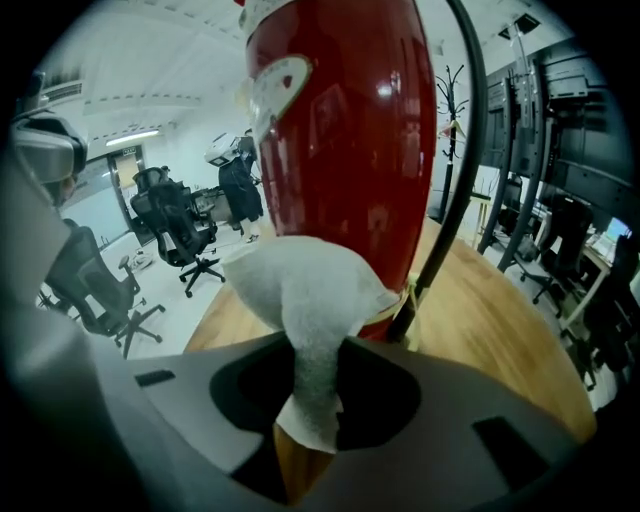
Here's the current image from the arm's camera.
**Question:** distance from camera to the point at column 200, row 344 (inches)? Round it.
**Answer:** 6in.

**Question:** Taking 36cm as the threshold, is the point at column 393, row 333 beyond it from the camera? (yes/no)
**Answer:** No

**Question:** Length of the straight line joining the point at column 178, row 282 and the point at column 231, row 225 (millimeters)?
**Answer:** Roughly 1634mm in a straight line.

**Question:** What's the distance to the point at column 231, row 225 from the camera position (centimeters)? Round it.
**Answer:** The depth is 277cm.

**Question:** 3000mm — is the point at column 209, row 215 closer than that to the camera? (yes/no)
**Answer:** Yes

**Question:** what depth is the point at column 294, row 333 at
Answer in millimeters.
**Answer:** Somewhere near 82mm.

